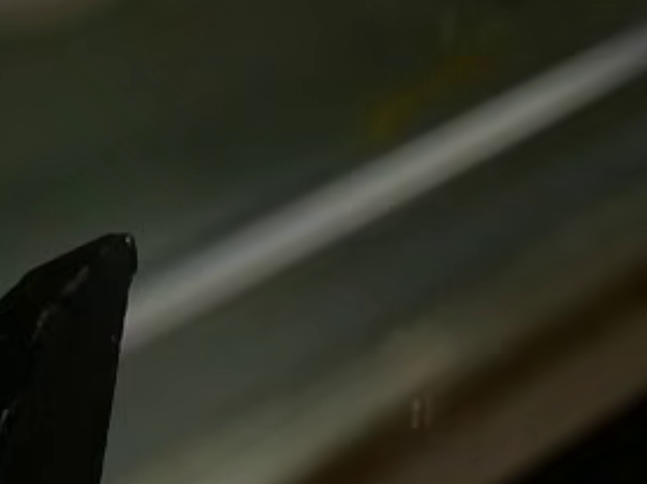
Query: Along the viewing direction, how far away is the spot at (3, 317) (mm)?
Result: approximately 85 millimetres
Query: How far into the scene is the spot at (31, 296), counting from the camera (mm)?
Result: approximately 88 millimetres
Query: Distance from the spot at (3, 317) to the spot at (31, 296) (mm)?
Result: approximately 4 millimetres
